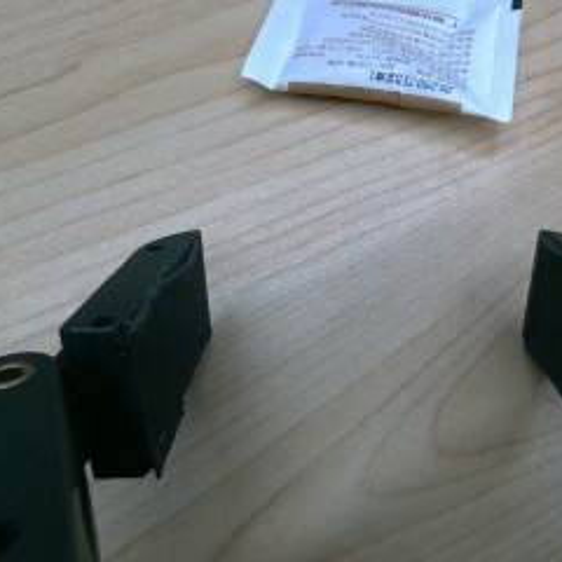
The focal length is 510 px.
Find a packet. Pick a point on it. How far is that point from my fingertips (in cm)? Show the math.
Where the fingertips would meet: at (357, 259), depth ≈ 10.8 cm
Packet: at (413, 52), depth ≈ 13.1 cm
Ahead = object depth − fingertip depth = 13.1 − 10.8 = 2.3 cm
Right of the fingertips ≈ 1.5 cm
Down from the fingertips ≈ -5.4 cm
Straight-line distance = √(ahead² + right² + down²) = √(2.3² + 1.5² + (-5.4)²) = 6.1 cm
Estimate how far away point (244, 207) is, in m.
0.118
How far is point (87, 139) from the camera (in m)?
0.126
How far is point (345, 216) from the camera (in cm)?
11.8
